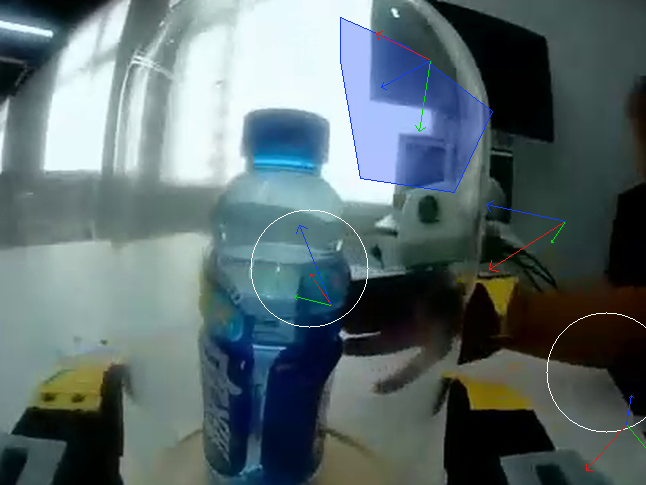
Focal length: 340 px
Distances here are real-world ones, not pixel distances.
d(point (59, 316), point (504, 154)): 1132 millimeters
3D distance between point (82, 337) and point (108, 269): 339 millimeters
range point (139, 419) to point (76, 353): 140 millimeters
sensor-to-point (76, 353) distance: 274 millimeters
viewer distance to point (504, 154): 896 millimeters
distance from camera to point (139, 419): 207 millimeters
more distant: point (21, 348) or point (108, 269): point (108, 269)
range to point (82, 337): 310 millimeters
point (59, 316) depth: 338 millimeters
